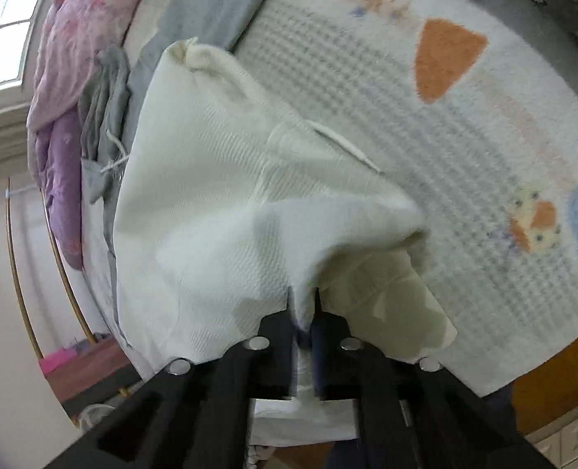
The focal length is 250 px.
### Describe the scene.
A crumpled cream-white cloth lies in the middle, on a pale patterned fabric, with a dark gripper reaching in from the bottom. More fabric in pink, mauve and grey is bunched along the left side. A bit of brown surface shows at the lower right.

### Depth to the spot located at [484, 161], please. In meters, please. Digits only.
0.100

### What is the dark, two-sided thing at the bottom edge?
Gripper

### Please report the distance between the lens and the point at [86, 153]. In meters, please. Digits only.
0.387

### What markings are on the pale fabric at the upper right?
It has orange-brown shapes and areas of fine grey dots or checks.

